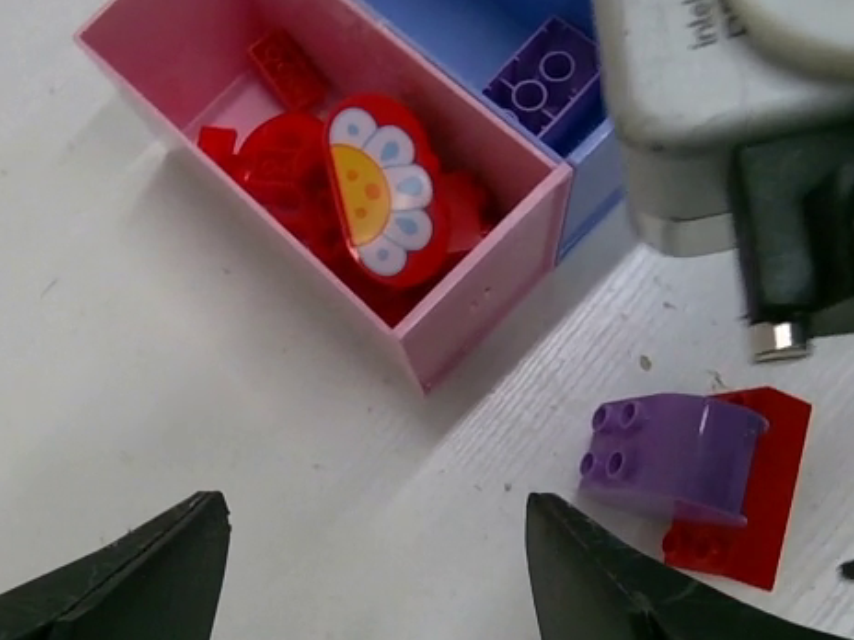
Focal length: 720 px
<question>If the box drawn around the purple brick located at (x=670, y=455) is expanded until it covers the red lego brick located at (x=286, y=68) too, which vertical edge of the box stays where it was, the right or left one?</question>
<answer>right</answer>
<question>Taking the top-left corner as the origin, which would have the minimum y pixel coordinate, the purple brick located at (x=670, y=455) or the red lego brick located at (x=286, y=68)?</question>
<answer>the red lego brick</answer>
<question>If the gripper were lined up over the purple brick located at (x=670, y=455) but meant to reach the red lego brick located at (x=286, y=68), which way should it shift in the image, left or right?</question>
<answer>left</answer>
